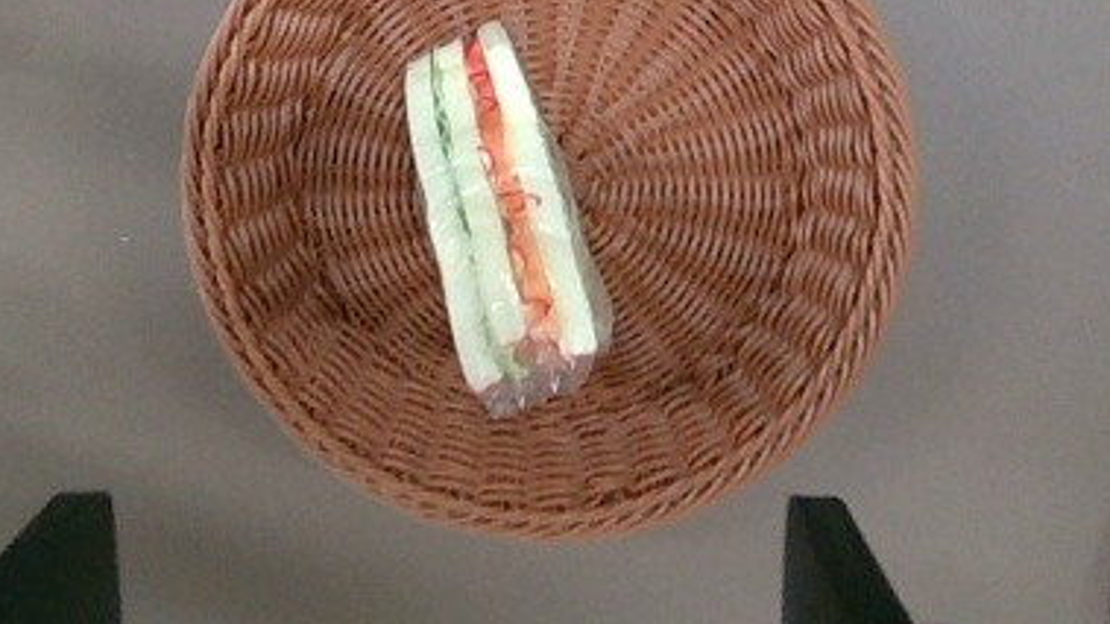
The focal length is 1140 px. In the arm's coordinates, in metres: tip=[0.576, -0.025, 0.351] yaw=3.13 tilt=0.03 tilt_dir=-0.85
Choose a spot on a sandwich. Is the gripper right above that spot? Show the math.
Sandwich: at (505, 212)
Going straight down, the gripper lands at: (520, 187)
Gap right in the image ~ -0.006 m
Gap up in the image ~ -0.008 m
Image right, in the arm's axes = (cos(yaw), sin(yaw)) = (cos(3.13), sin(3.13)) = (-1.000, 0.012)
Image up, in the arm's axes = (-sin(yaw), cos(yaw)) = (-0.012, -1.000)
Move = gap right * image right + gap up * image up = -0.006 * (-1.000, 0.012) + (-0.008) * (-0.012, -1.000) = (0.006, 0.008) m
Target = tip + move = (0.576, -0.025) + (0.006, 0.008) = (0.582, -0.017) m
Distance to move = sqrt(0.006**2 + 0.008**2) = 0.010 m
Lined up (within 0.02 m)? 0.010 < 0.02, so yes
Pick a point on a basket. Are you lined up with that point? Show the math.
Basket: at (771, 13)
Going straight down, the gripper lands at: (520, 187)
Gap right in the image ~ 0.102 m
Gap up in the image ~ 0.060 m
Image right, in the arm's axes = (cos(yaw), sin(yaw)) = (cos(3.13), sin(3.13)) = (-1.000, 0.012)
Image up, in the arm's axes = (-sin(yaw), cos(yaw)) = (-0.012, -1.000)
Move = gap right * image right + gap up * image up = 0.102 * (-1.000, 0.012) + 0.060 * (-0.012, -1.000) = (-0.103, -0.059) m
Target = tip + move = (0.576, -0.025) + (-0.103, -0.059) = (0.473, -0.084) m
Distance to move = sqrt((-0.103)**2 + (-0.059)**2) = 0.119 m
Lined up (within 0.02 m)? 0.119 >= 0.02, so no
